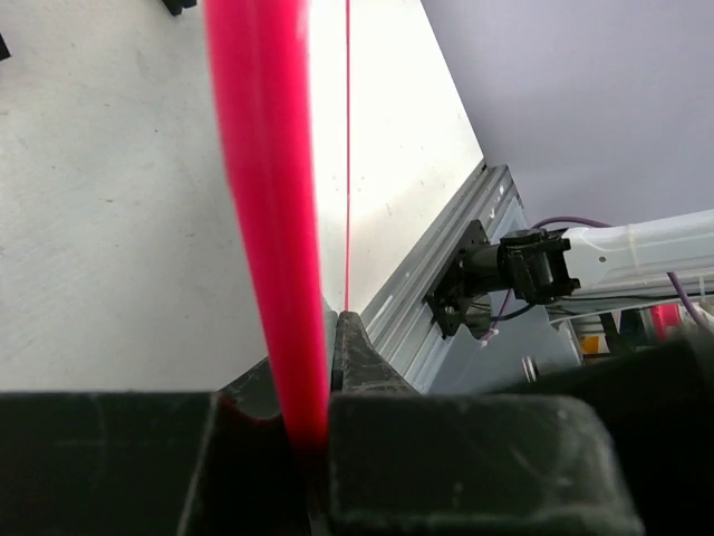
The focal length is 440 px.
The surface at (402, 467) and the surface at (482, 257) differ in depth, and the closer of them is the surface at (402, 467).
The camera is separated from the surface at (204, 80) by 0.340 m.
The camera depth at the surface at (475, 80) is 0.728 m.
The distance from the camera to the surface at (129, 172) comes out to 0.286 m.
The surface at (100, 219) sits 0.267 m from the camera.
